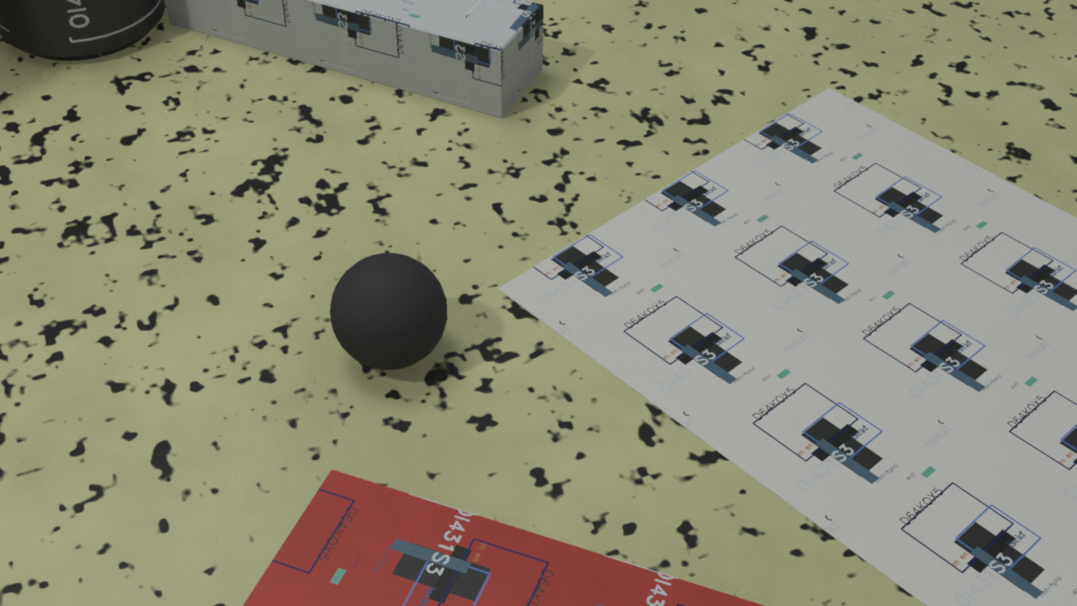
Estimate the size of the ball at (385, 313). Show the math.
Physical span ≈ 4.1 cm
Edge pixels: (347, 352), (429, 270)
Apparent span = √((429 - 347)² + (352 - 270)²) = 116 px
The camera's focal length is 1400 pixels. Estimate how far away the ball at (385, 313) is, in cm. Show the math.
Depth = focal length × physical span / apparent span = 1400 × 4.1 / 116 = 49.5 cm
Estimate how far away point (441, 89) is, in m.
0.643
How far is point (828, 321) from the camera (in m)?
0.541
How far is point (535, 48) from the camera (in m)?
0.651
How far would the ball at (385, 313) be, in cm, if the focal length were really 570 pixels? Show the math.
Depth = focal length × physical span / apparent span = 570 × 4.1 / 116 = 20.1 cm
